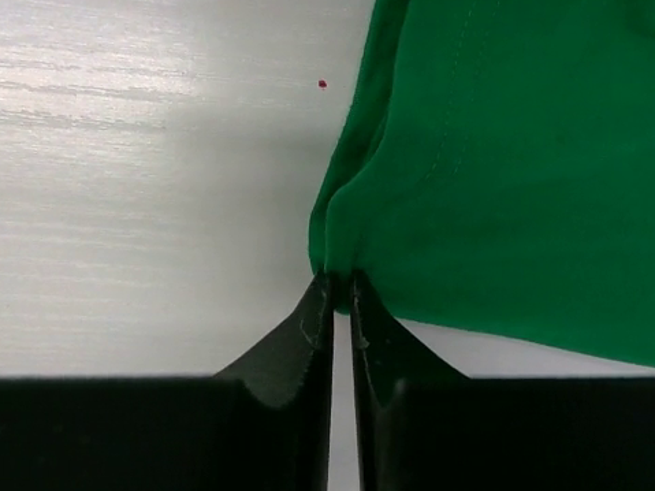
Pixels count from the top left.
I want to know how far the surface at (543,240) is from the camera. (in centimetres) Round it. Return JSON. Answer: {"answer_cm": 15}
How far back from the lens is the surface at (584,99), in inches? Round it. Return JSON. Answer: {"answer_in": 5}
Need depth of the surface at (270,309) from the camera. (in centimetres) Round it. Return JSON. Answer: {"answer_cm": 16}
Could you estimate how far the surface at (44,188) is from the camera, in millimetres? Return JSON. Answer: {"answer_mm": 134}
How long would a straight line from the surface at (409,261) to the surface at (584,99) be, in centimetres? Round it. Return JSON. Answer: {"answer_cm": 6}
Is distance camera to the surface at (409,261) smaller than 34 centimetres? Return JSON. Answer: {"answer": true}
